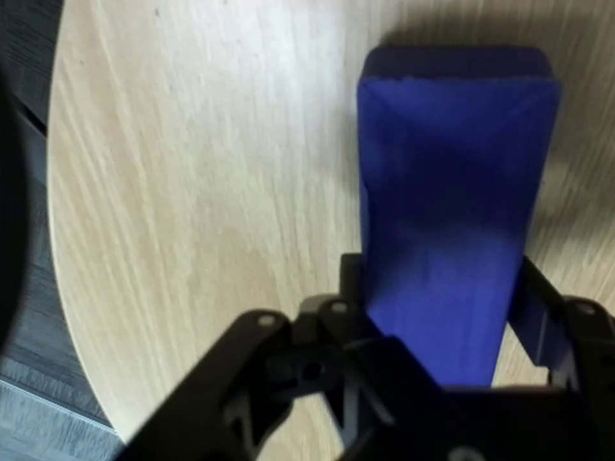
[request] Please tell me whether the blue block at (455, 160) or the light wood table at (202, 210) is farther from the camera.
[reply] the light wood table
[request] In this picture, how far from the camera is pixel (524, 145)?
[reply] 118mm
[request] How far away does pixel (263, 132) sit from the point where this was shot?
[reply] 173mm
